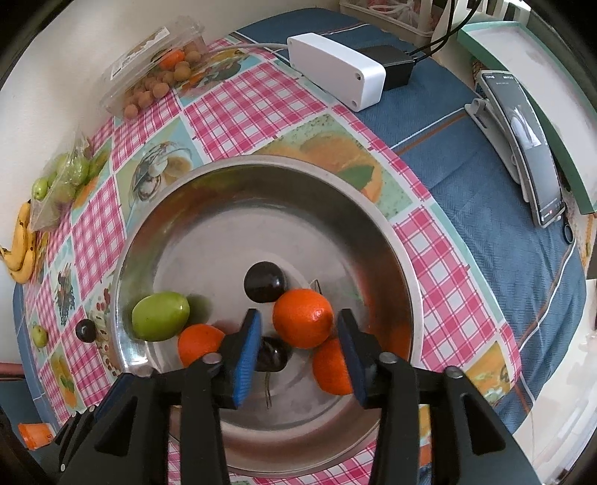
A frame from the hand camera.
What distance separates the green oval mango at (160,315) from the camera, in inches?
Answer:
5.4
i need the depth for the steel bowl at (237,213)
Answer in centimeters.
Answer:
16.9
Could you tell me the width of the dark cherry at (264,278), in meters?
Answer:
0.027
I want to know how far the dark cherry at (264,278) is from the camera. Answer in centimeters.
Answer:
13.9
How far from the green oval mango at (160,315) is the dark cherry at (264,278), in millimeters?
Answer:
82
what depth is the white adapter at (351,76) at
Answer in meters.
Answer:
0.146
